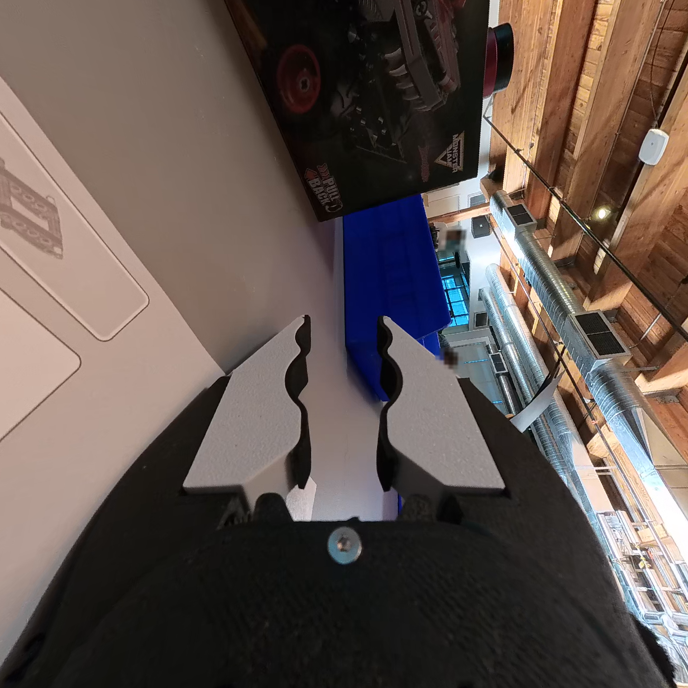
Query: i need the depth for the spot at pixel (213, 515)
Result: Approximately 5.7 cm.
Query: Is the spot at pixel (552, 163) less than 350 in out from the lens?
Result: Yep.
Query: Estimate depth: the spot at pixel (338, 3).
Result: Its depth is about 15.9 cm.
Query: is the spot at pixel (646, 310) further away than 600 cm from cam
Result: Nope.
